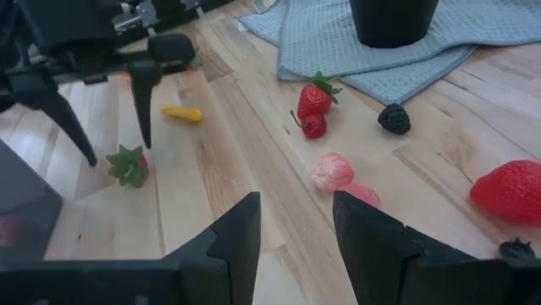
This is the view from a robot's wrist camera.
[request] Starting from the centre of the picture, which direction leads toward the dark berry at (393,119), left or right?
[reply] Right.
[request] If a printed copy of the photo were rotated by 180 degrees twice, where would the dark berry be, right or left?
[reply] Right.
